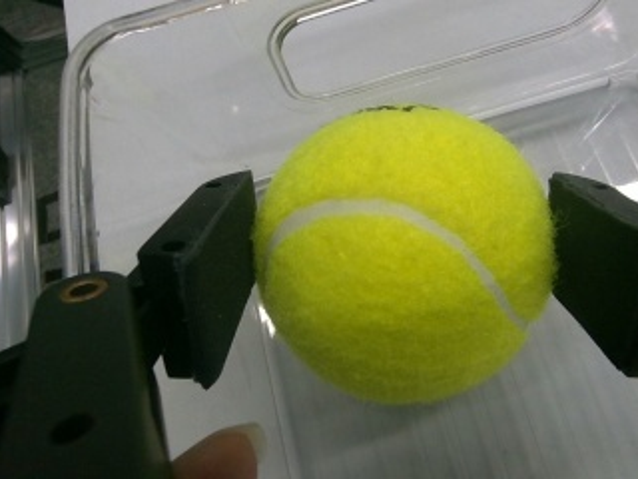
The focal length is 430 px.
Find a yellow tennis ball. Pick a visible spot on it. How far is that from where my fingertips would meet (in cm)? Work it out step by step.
Where the fingertips would meet: pixel (391, 220), depth ≈ 10.8 cm
Yellow tennis ball: pixel (403, 254), depth ≈ 6.3 cm
Forward = object depth - fingertip depth = 6.3 - 10.8 = -4.5 cm
Right of the fingertips ≈ 0.0 cm
Down from the fingertips ≈ 0.7 cm
Distance = √(forward² + right² + down²) = √((-4.5)² + 0.0² + 0.7²) = 4.6 cm
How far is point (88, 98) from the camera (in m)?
0.17
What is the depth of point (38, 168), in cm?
98.0
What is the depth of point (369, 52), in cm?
16.2
